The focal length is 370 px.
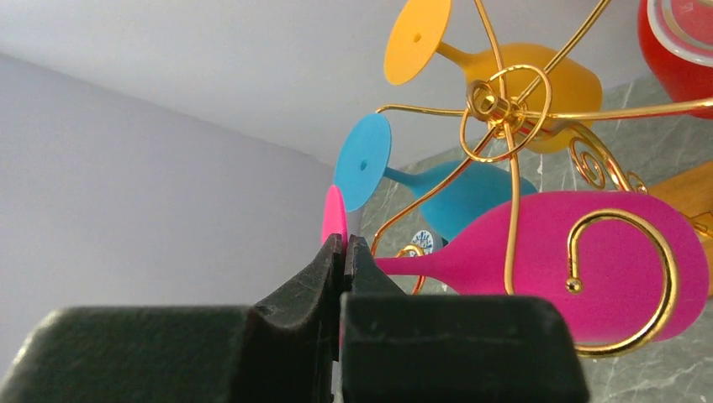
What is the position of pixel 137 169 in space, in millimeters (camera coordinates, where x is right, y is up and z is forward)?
(-452, 61, 726)

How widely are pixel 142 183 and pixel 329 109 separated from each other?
0.40 m

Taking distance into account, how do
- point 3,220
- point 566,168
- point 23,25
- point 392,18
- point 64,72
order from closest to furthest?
point 392,18 < point 566,168 < point 23,25 < point 3,220 < point 64,72

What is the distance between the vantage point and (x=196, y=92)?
0.70 m

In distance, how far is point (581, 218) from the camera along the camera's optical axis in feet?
0.54

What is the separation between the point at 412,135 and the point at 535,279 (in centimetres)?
57.3

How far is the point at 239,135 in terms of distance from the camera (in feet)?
2.77

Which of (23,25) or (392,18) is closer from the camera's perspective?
(392,18)

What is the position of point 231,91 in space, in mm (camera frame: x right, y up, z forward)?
(-245, 201, 677)

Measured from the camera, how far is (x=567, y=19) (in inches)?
15.63

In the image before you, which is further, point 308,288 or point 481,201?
point 481,201

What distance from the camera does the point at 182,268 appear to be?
2.413 feet

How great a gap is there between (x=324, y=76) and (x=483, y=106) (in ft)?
1.43

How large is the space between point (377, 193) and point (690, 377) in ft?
2.19

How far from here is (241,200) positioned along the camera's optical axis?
82.3 centimetres

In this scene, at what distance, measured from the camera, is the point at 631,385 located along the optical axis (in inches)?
14.74

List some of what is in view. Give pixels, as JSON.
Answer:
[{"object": "pink wine glass", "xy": [584, 259]}]

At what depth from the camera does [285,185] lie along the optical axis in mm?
884
